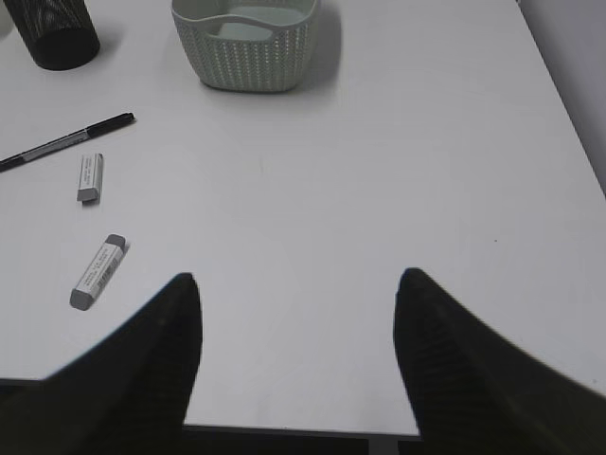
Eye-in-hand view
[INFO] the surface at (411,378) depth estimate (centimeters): 10.9
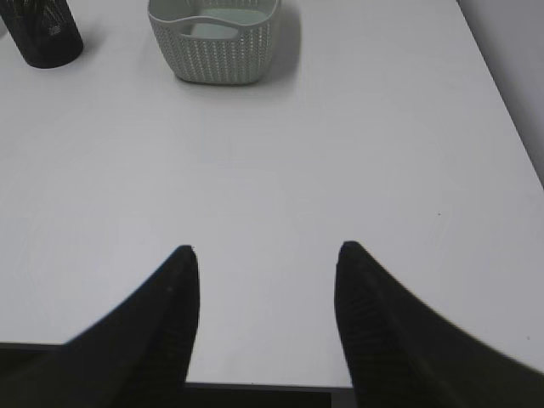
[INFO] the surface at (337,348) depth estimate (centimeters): 32.3
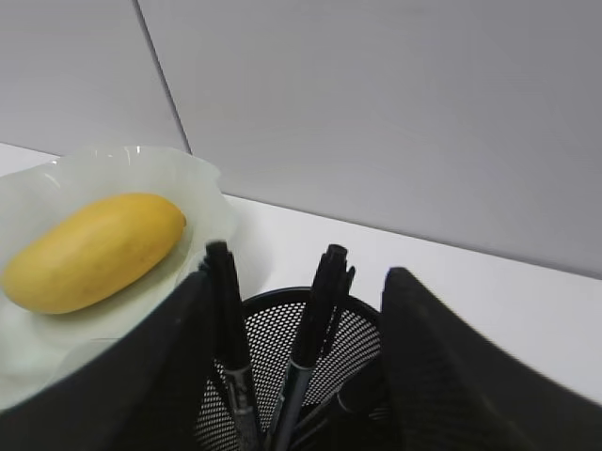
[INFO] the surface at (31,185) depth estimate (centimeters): 35.5
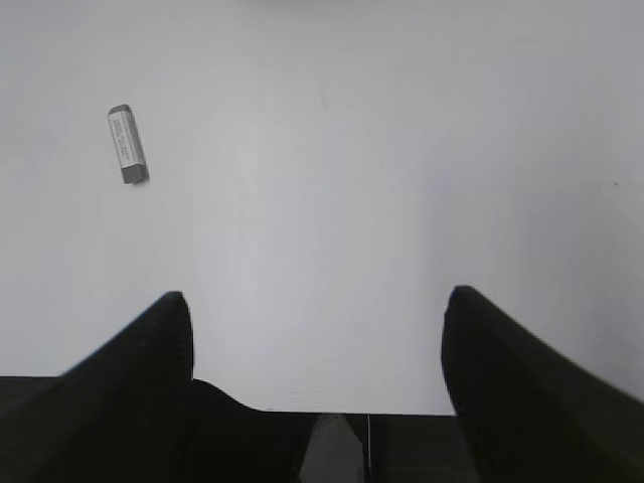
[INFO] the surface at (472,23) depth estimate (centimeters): 36.6
